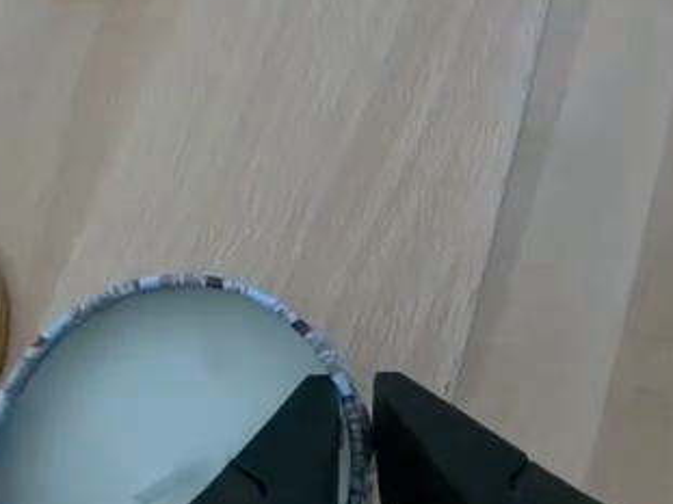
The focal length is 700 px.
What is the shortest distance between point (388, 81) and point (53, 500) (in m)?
0.113

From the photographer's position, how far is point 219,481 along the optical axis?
0.228 ft

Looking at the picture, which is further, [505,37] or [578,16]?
[578,16]

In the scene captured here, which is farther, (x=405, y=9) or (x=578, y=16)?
(x=578, y=16)

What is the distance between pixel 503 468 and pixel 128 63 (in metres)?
0.138

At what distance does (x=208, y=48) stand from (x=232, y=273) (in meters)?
0.060

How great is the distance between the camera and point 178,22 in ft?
0.573

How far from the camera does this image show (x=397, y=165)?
15.5cm

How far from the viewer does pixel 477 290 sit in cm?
14.4

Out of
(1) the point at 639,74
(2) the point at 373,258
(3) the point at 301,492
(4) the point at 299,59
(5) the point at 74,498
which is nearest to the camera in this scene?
(3) the point at 301,492

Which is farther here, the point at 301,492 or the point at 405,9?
the point at 405,9

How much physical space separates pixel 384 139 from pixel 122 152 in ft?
0.199

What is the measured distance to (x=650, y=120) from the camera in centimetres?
32.0

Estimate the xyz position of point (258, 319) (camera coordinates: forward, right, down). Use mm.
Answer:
(109, -12, 11)

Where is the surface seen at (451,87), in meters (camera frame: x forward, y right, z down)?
(0.162, 0.025, -0.037)

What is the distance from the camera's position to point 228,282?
10.9 cm

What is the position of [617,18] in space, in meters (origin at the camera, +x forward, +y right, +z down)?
(0.341, 0.131, -0.109)

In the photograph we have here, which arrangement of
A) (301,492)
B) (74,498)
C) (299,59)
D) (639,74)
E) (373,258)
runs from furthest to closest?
1. (639,74)
2. (299,59)
3. (373,258)
4. (74,498)
5. (301,492)

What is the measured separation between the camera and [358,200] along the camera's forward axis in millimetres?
153

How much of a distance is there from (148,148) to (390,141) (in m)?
0.056

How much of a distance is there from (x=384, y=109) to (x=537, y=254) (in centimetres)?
16.1

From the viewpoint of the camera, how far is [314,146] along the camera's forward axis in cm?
15.9

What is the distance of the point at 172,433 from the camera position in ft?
0.344
